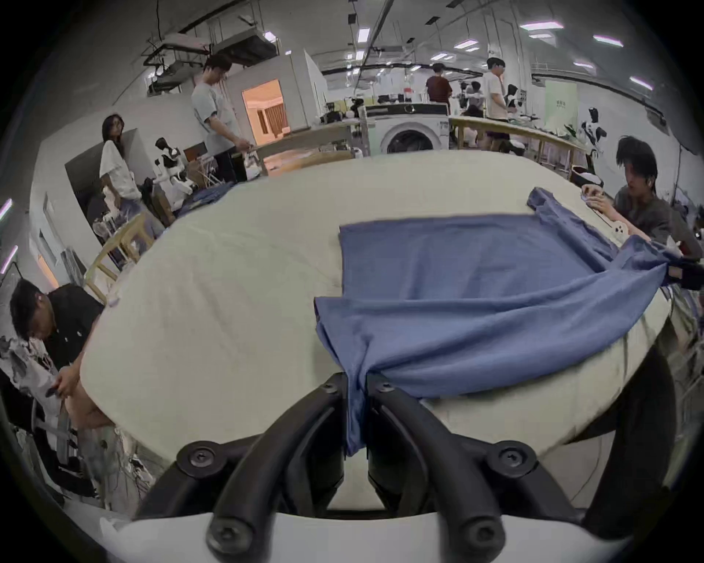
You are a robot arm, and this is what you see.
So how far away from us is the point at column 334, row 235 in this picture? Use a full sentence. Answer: From the viewpoint of this photo, the point at column 334, row 235 is 395 mm away.
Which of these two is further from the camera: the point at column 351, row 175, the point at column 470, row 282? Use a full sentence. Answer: Of the two, the point at column 351, row 175 and the point at column 470, row 282, the farther is the point at column 351, row 175.
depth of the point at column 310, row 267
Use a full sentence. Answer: The estimated depth of the point at column 310, row 267 from the camera is 333 mm.
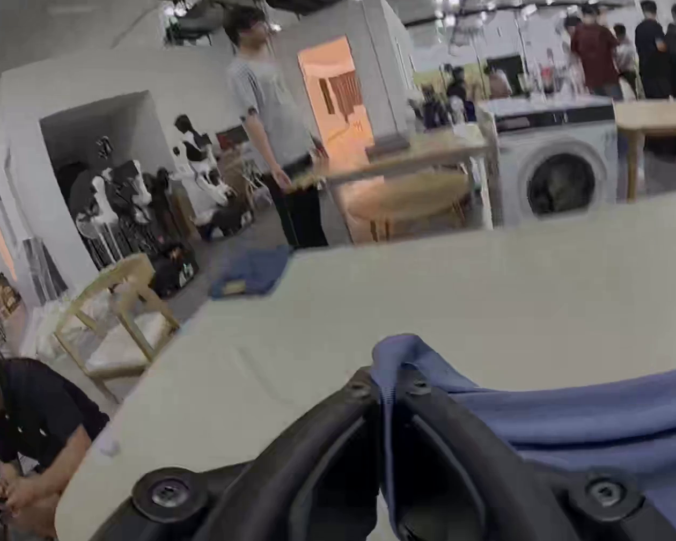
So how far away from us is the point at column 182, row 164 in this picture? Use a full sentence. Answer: From the viewpoint of this photo, the point at column 182, row 164 is 3186 mm away.
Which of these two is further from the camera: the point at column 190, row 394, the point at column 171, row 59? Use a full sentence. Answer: Of the two, the point at column 190, row 394 and the point at column 171, row 59, the farther is the point at column 171, row 59.
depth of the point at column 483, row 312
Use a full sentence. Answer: The estimated depth of the point at column 483, row 312 from the camera is 579 mm.
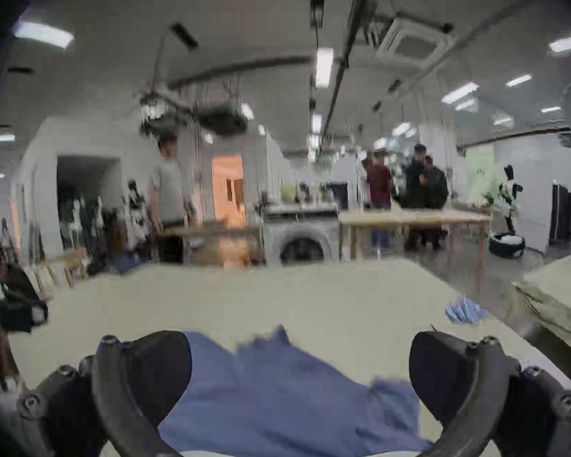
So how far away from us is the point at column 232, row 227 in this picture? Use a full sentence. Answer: From the viewpoint of this photo, the point at column 232, row 227 is 1728 mm away.
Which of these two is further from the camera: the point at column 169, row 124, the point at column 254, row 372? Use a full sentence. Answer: Of the two, the point at column 169, row 124 and the point at column 254, row 372, the farther is the point at column 169, row 124.
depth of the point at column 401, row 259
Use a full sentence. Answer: The estimated depth of the point at column 401, row 259 from the camera is 1054 mm.
